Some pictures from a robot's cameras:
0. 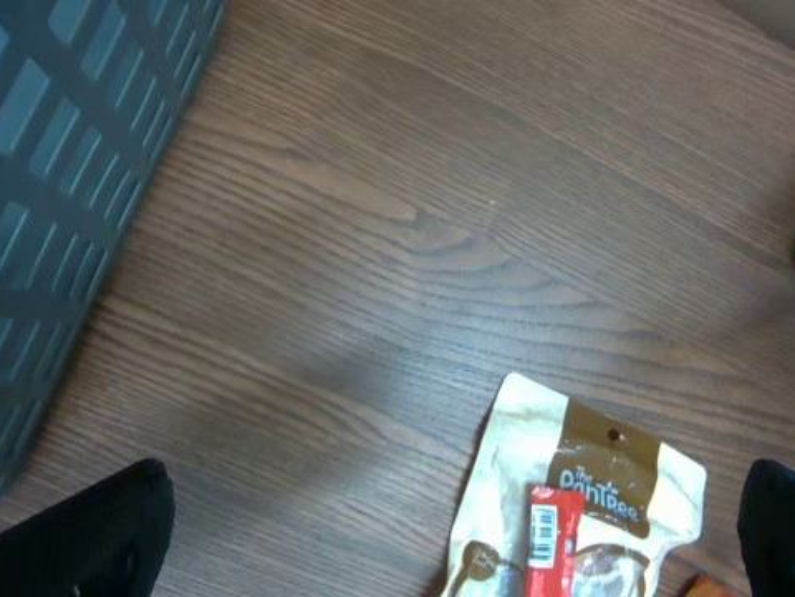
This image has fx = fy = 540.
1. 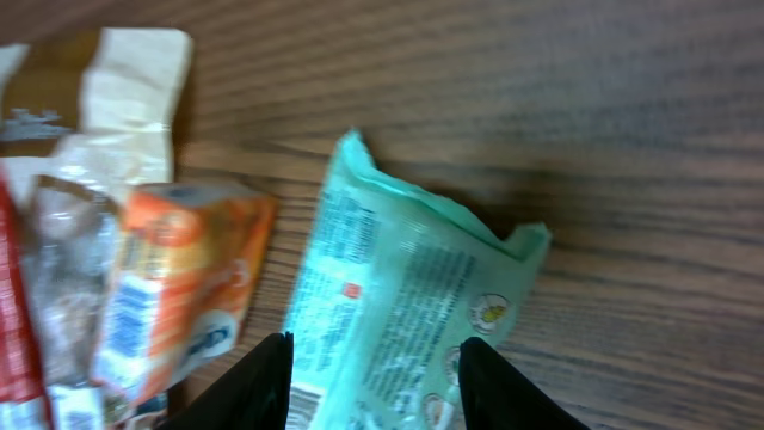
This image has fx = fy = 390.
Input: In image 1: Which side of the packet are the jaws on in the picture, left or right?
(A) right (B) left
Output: (A) right
